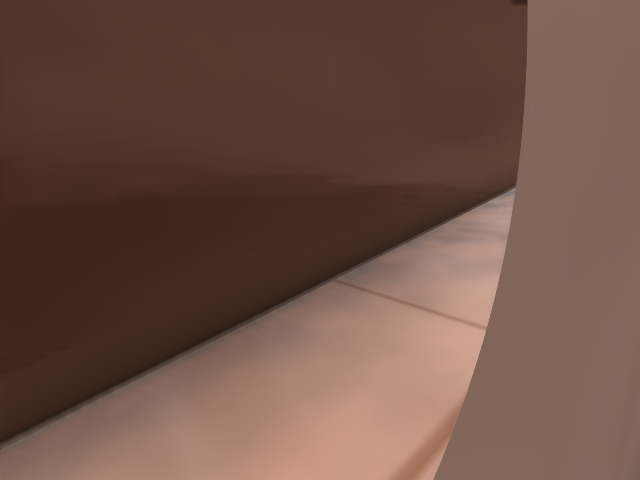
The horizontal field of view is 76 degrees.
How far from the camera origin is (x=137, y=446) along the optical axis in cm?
14.5

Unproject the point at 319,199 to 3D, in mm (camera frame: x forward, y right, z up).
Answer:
(245, 0, 24)

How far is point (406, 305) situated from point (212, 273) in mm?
104

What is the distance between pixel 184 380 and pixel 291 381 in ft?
0.16

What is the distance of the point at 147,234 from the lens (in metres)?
0.18

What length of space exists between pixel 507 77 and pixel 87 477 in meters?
0.43

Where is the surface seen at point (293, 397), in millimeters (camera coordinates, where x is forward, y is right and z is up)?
(161, -10, -62)

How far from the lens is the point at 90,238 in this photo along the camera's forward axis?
162 millimetres

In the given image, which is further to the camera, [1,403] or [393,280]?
[393,280]

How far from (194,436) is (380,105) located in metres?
0.22

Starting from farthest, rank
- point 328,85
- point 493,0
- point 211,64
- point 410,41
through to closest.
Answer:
point 493,0, point 410,41, point 328,85, point 211,64

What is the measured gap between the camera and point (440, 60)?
0.31 metres

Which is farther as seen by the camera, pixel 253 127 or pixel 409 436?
pixel 253 127

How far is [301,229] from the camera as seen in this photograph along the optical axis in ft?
0.79

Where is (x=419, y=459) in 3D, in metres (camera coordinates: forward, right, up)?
(0.127, 0.031, -0.069)

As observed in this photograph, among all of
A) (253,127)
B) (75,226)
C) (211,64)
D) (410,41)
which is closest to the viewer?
(75,226)

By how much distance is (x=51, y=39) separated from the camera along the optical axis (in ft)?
0.47

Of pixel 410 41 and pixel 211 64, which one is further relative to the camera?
pixel 410 41

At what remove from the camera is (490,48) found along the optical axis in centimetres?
36.1

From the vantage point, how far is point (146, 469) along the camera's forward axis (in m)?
0.14

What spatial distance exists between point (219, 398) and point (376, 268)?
142 millimetres

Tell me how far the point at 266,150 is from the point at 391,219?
0.400 feet

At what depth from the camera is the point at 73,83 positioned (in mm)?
150
